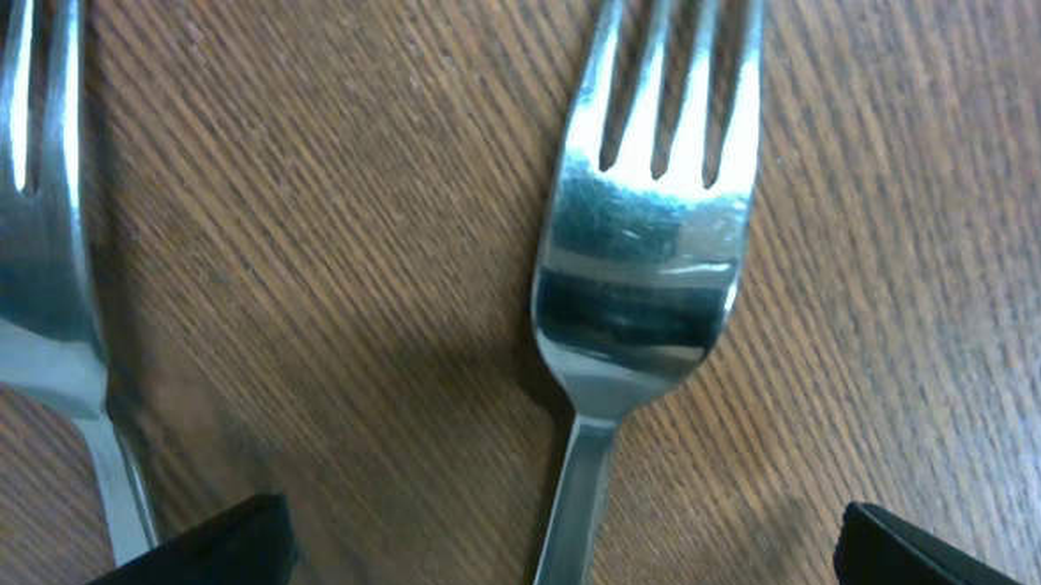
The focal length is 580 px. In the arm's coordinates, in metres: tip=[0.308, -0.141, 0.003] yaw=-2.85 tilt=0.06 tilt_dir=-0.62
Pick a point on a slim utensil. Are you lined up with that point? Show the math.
Slim utensil: pixel (638, 267)
Going straight down, the gripper lands at: (562, 484)
Error right in the picture ~ 0.011 m
Error up in the picture ~ 0.044 m
Picture right, in the arm's axes = (cos(yaw), sin(yaw)) = (cos(-2.85), sin(-2.85)) = (-0.958, -0.287)
Picture up, in the arm's axes = (-sin(yaw), cos(yaw)) = (0.287, -0.958)
Move = error right * picture right + error up * picture up = 0.011 * (-0.958, -0.287) + 0.044 * (0.287, -0.958) = (0.002, -0.045) m
New position = tip + move = (0.308, -0.141) + (0.002, -0.045) = (0.310, -0.186) m
Length of the move = sqrt(0.002**2 + (-0.045)**2) = 0.045 m
Lined up (within 0.02 m)? 0.045 >= 0.02, so no
